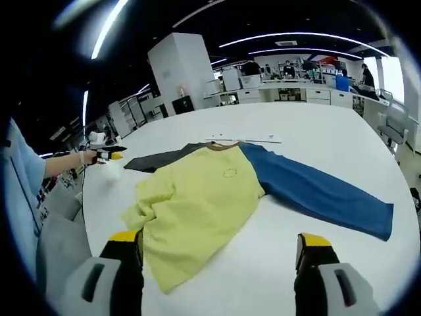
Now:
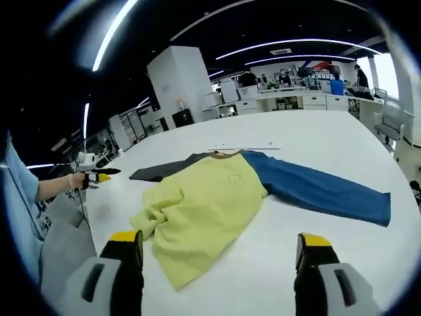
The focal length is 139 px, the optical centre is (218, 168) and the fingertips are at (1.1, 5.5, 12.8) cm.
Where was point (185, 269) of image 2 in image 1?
[173, 272]
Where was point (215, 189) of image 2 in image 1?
[209, 184]
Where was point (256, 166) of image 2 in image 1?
[254, 161]
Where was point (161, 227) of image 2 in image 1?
[150, 225]
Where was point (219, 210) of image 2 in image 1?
[211, 209]
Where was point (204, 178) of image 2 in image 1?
[198, 171]
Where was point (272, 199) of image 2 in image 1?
[268, 200]
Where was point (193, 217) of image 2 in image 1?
[183, 215]
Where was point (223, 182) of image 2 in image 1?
[218, 176]
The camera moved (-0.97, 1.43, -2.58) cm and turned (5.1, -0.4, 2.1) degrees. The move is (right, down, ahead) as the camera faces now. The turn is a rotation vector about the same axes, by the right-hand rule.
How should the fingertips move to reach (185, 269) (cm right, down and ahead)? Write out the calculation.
In image 1: (173, 272)
Lens distortion: too large to triangulate
Estimated depth ≈ 17.3 cm
Right of the camera ≈ -5.2 cm
Down from the camera ≈ 16.2 cm
From the fingertips = (right, down, depth) - fingertips = (-5.2, 16.2, 17.3) - (1.1, 5.5, 12.8) = (-6.3, 10.7, 4.5) cm
Between the fingers? no
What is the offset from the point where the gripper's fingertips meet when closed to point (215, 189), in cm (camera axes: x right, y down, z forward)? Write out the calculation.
In image 1: (209, 184)
Lens distortion: small
Without the rotation = (209, 184) rotated by (-5.1, 0.4, -2.1) degrees = (211, 197)
Shift in y = 197 - 189 = 8 px, too small to triangulate
Estimated depth ≈ 33.1 cm
Right of the camera ≈ -0.6 cm
Down from the camera ≈ 5.1 cm
From the fingertips = (right, down, depth) - fingertips = (-0.6, 5.1, 33.1) - (1.1, 5.5, 12.8) = (-1.7, -0.4, 20.3) cm
Between the fingers? no
